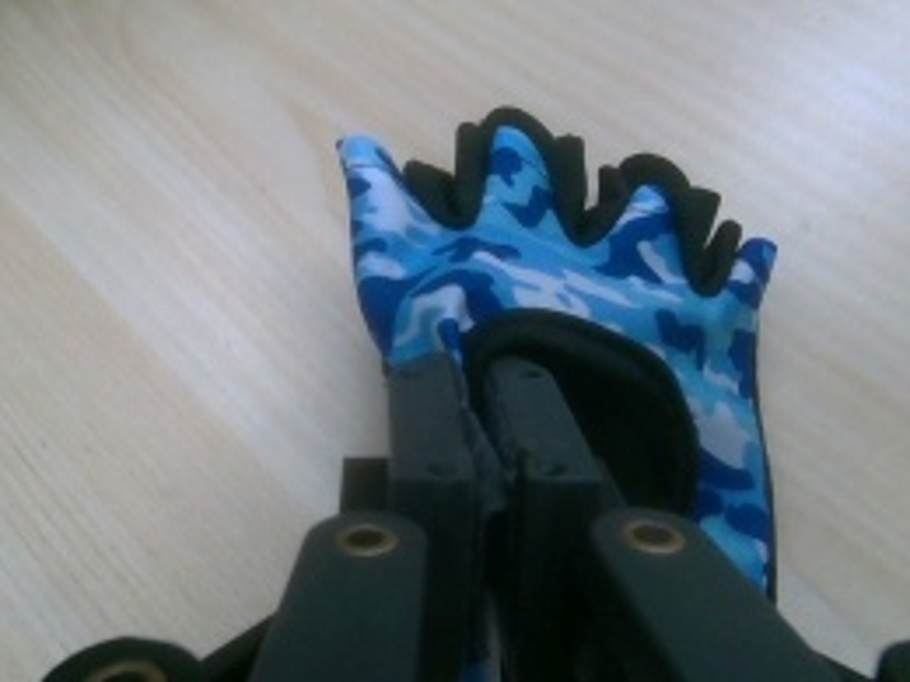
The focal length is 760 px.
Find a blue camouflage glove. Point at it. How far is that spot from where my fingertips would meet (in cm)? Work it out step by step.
Where the fingertips would meet: at (450, 408), depth ≈ 11.2 cm
Blue camouflage glove: at (488, 250), depth ≈ 11.7 cm
Ahead = object depth - fingertip depth = 11.7 - 11.2 = 0.5 cm
Right of the fingertips ≈ 0.6 cm
Down from the fingertips ≈ -2.4 cm
Distance = √(ahead² + right² + down²) = √(0.5² + 0.6² + (-2.4)²) = 2.5 cm
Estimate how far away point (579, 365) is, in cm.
10.5
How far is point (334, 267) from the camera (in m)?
0.173
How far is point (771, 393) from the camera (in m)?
0.157
